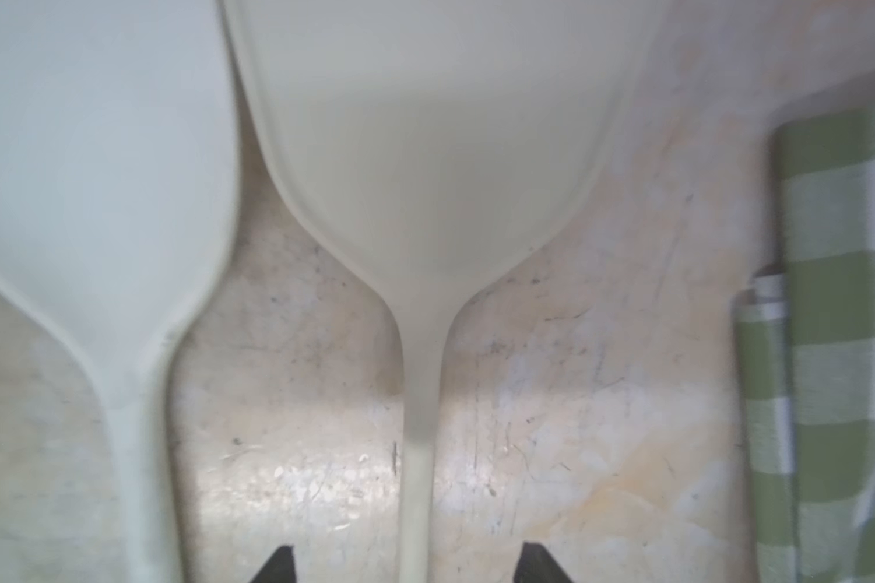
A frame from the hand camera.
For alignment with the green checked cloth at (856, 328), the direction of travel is right.
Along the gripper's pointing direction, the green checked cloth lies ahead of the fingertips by 1.8 inches.
